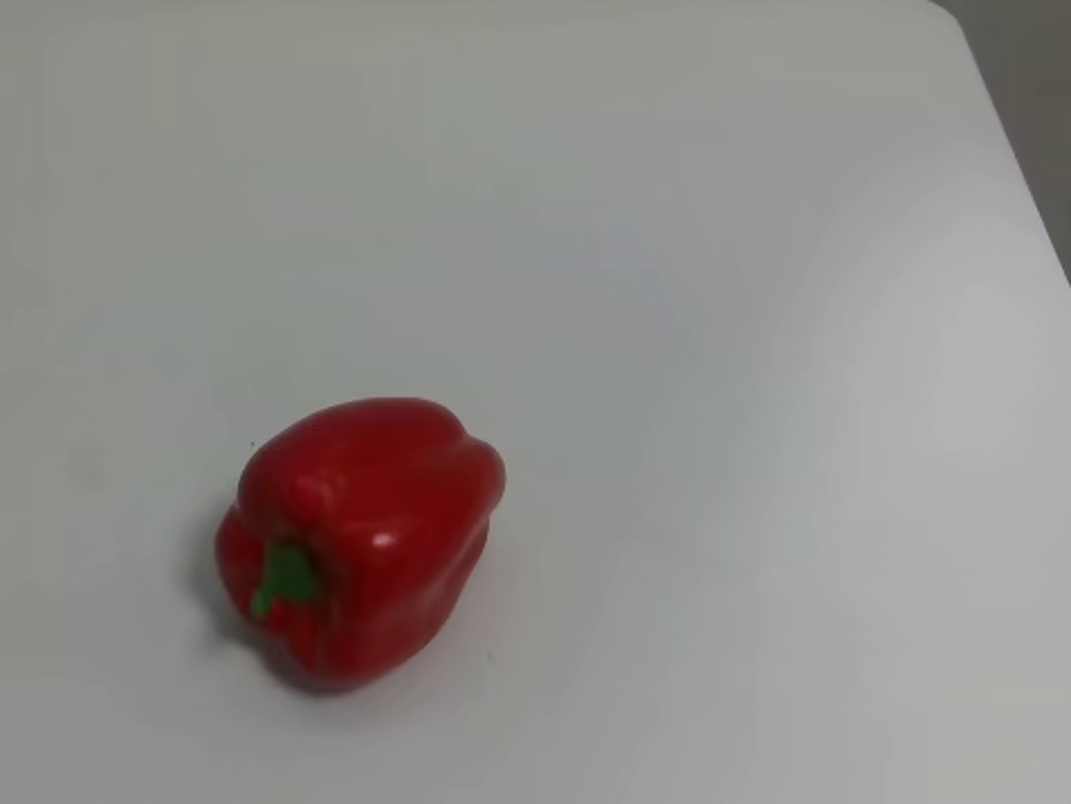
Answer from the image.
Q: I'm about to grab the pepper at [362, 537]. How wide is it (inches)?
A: 3.0
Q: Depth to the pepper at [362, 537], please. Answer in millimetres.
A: 372
